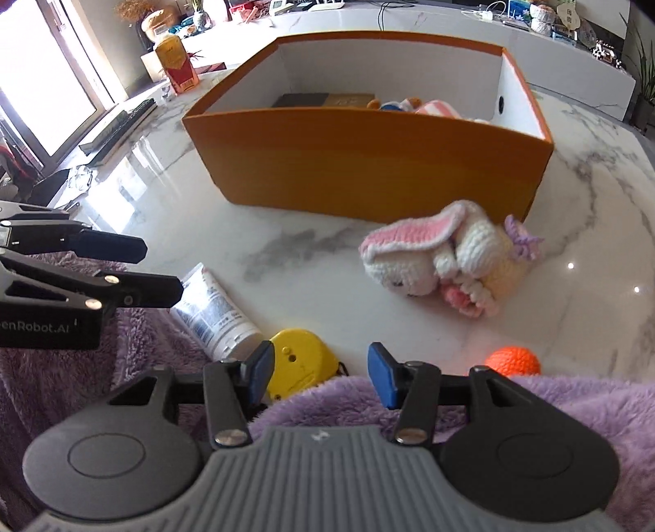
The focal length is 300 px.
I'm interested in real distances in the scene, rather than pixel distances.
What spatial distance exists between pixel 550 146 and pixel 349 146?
0.476 feet

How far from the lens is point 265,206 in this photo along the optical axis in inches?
12.27

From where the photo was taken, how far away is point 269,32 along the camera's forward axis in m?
1.44

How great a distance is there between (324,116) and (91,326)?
0.619 ft

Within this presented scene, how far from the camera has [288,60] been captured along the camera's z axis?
1.146ft

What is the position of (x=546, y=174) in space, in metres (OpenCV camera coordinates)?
(0.267, -0.122, 0.280)

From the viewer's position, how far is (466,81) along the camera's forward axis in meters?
0.30

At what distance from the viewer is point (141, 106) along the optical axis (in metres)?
0.54

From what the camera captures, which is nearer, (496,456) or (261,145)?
(496,456)

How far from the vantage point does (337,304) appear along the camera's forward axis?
0.807ft

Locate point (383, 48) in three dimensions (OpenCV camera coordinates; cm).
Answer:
(7.5, -28.3, 29.8)

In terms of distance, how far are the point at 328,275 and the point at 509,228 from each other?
0.15 meters

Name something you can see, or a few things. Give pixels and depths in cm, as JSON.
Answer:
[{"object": "orange bottle", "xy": [178, 64], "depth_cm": 51.1}, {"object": "keyboard", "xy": [122, 131], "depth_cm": 50.0}, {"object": "orange box", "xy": [369, 164], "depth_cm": 22.1}, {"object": "crocheted bunny", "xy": [442, 258], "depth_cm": 18.0}, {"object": "yellow tape measure", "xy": [295, 360], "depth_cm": 21.0}, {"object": "orange ball", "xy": [512, 360], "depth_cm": 16.2}]

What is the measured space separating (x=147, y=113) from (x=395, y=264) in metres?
0.67

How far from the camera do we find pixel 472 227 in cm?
16.9

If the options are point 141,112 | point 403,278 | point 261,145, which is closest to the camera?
point 403,278

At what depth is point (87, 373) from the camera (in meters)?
0.15

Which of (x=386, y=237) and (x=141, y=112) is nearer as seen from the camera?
(x=386, y=237)
